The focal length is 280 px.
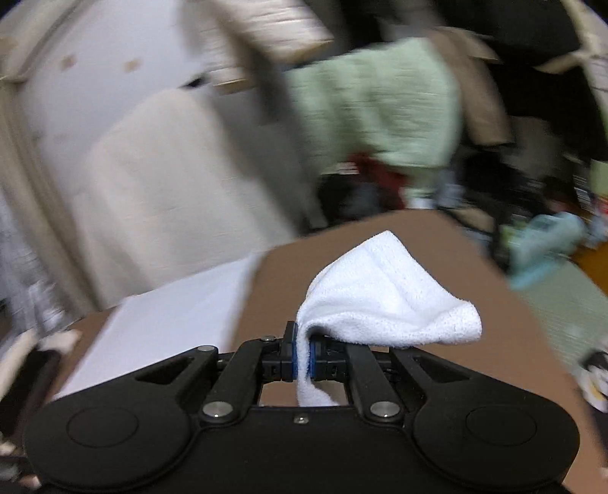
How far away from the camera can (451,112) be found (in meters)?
0.69

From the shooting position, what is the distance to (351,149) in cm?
86.1

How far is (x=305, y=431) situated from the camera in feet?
0.17

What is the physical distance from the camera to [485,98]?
24.99 inches

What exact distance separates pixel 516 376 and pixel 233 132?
3.130 feet

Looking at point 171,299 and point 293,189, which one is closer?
point 171,299

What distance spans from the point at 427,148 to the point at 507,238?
0.45 meters

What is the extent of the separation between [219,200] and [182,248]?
201 mm

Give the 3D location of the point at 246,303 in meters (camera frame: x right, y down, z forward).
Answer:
(-0.113, 0.071, 0.509)

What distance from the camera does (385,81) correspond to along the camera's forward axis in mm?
681

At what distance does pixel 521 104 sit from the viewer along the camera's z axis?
676 mm

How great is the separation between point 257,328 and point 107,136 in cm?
88.5

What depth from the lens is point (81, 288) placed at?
1152 millimetres

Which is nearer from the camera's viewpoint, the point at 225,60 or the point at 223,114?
the point at 225,60

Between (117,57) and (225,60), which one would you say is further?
(117,57)

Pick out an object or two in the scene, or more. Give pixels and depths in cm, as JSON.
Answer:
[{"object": "pale green quilted jacket", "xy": [380, 110], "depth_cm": 74.4}, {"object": "cream padded panel", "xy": [152, 181], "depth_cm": 76.7}]

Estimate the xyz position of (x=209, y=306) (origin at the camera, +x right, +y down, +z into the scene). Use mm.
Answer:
(-200, 84, 546)

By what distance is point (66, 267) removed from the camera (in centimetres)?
108.1
